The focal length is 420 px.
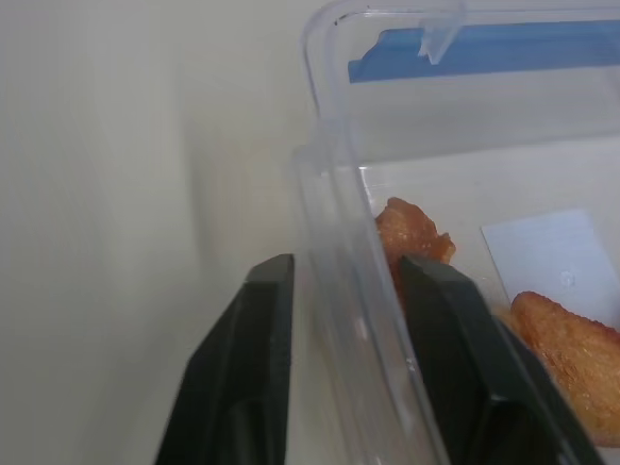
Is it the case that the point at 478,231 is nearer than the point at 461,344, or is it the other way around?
the point at 461,344

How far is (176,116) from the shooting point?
0.152 metres

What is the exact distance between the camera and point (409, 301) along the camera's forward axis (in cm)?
8.3

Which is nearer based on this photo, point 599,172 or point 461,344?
point 461,344

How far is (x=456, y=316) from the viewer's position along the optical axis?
67mm

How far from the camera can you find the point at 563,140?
167 mm

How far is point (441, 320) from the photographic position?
0.071 metres

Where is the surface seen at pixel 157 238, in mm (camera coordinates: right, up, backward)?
(-48, -2, -134)

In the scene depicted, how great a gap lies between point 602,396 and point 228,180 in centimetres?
12.5

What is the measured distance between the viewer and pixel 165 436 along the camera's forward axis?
0.061 metres

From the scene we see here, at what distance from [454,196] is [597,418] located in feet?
0.258

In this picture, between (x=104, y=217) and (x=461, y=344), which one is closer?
(x=461, y=344)

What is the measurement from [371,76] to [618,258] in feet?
0.367

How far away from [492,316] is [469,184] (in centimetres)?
9.3

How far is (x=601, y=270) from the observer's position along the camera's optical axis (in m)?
0.146

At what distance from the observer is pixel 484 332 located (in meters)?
0.065

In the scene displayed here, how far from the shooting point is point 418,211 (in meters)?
0.121

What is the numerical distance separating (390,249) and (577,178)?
10.2 cm

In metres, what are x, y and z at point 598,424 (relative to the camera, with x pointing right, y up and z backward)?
(0.072, -0.048, -0.102)

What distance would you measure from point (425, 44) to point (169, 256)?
10.0 centimetres

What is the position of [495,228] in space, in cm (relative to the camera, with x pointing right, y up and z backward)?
(6.5, 0.2, -14.6)
